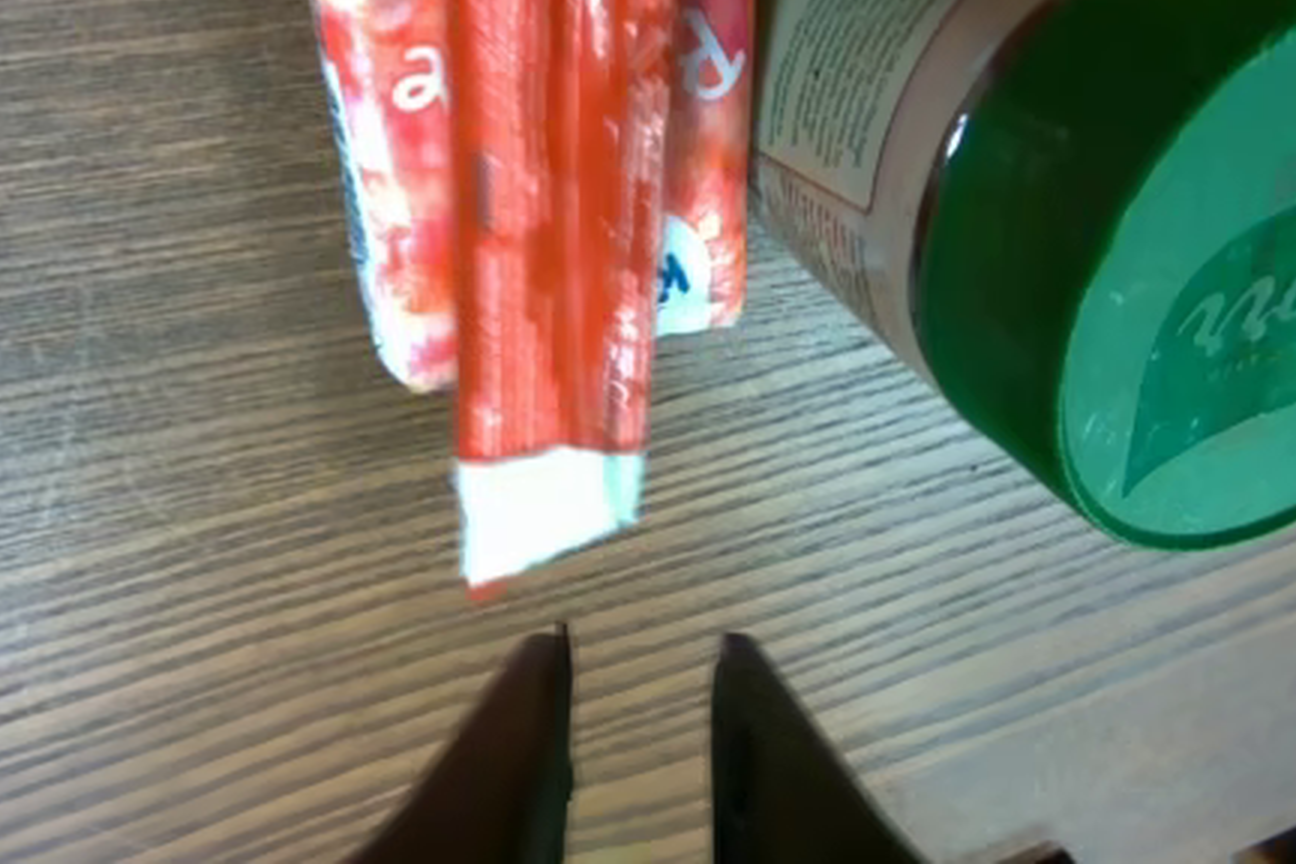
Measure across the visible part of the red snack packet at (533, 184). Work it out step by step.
Physical size ≈ 2.3 cm
Edge pixels: (454, 184), (661, 184)
Size in pixels = 661 − 454 = 207 px
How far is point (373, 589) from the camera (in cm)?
18.0
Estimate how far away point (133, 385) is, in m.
0.148
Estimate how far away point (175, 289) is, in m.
0.143
